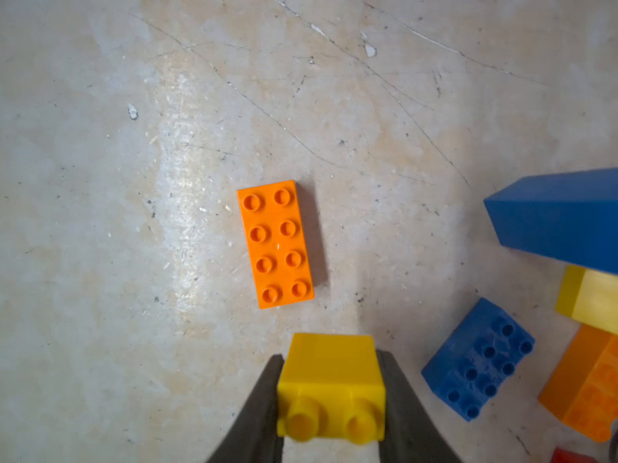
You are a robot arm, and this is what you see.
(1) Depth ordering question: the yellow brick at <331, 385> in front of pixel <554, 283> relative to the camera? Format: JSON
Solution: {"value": true}
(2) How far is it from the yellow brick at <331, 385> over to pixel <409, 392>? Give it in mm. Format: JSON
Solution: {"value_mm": 22}
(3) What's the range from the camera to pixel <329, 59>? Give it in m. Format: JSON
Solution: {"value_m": 0.154}
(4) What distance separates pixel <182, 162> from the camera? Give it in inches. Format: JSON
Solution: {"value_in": 6.4}
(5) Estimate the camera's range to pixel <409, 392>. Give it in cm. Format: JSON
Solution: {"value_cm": 7.3}
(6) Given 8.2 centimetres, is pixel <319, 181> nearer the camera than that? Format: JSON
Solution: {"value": false}
